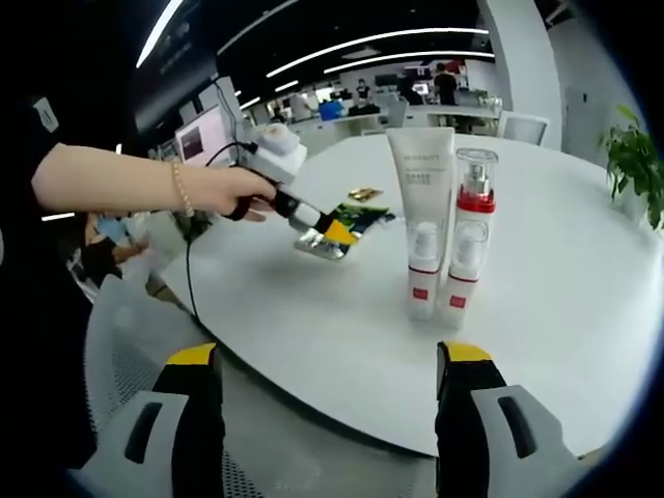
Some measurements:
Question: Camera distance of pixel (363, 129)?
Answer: 2.58 m

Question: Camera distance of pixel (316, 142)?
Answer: 2.68 m

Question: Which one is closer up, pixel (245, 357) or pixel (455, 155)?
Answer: Pixel (455, 155)

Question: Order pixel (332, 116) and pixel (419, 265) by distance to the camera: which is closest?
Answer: Pixel (419, 265)

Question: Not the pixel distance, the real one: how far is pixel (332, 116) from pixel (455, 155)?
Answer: 2.86 m

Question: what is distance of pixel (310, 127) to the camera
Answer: 2.58 m

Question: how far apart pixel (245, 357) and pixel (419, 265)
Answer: 0.23 m

